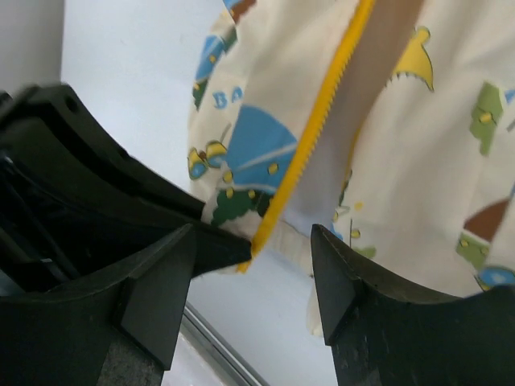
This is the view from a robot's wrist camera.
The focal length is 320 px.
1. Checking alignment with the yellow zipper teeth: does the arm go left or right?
Pretty sure it's right.
